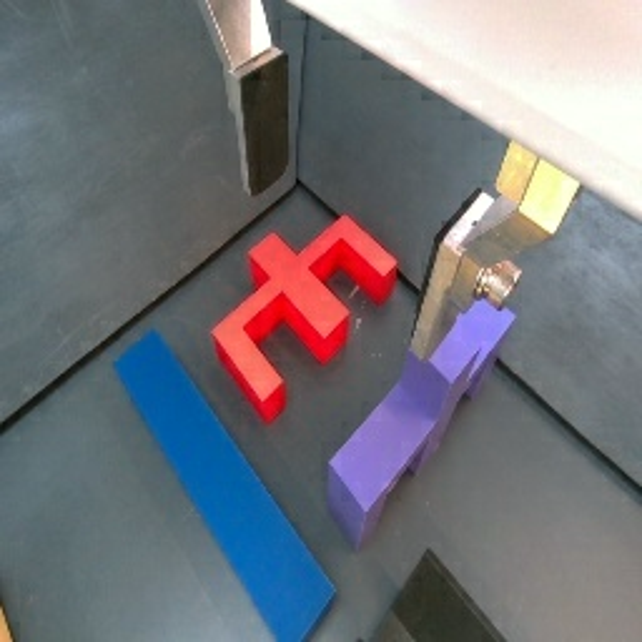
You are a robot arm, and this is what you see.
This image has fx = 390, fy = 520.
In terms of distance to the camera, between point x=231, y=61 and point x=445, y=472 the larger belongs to point x=445, y=472.
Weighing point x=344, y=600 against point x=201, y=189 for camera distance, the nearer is point x=344, y=600.
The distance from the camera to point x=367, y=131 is 15.7 inches.
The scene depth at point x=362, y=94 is 15.8 inches.
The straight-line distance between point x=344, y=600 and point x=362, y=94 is 13.7 inches.
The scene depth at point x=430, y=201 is 14.3 inches.
